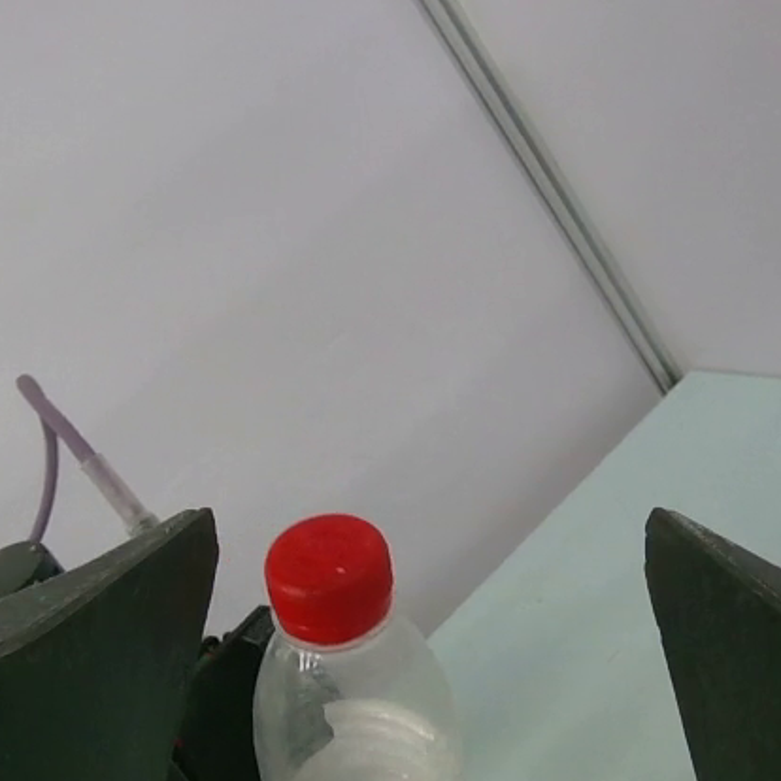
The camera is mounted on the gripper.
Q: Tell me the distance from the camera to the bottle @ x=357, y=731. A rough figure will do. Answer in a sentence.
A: From the look of it, the bottle @ x=357, y=731 is 21 cm from the camera.
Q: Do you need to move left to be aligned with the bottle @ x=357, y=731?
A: Yep.
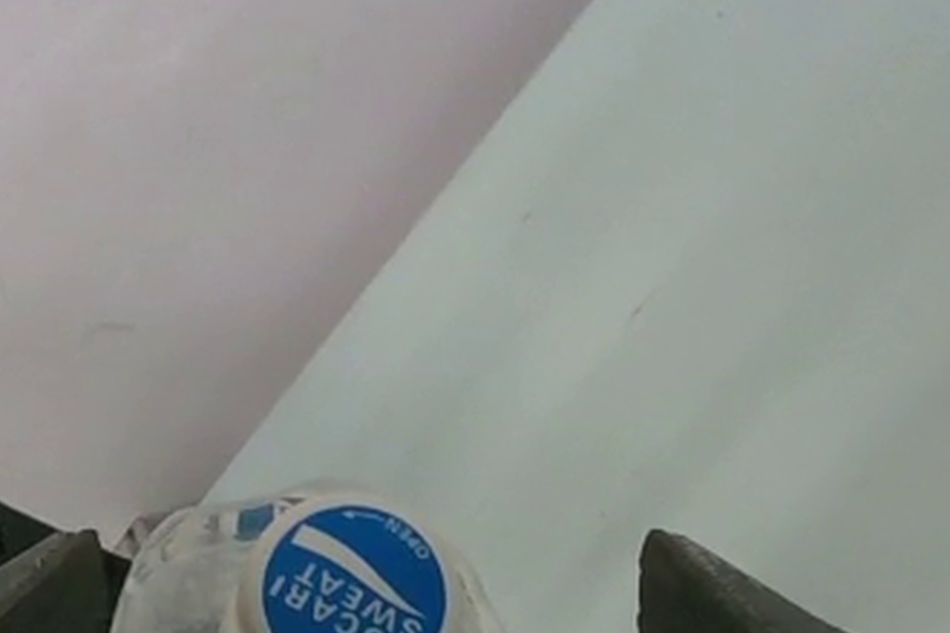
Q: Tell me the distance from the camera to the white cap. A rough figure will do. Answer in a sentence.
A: From the look of it, the white cap is 16 cm from the camera.
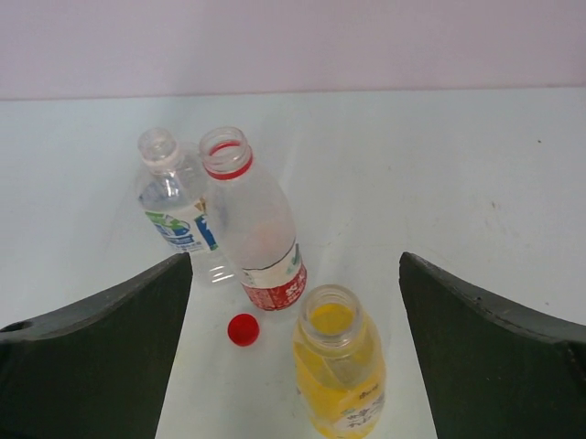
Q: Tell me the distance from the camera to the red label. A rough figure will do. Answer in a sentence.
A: From the look of it, the red label is 32 cm from the camera.
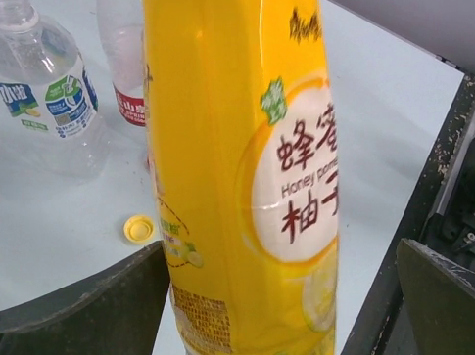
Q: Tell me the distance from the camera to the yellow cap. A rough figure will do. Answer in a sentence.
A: From the look of it, the yellow cap is 41 cm from the camera.
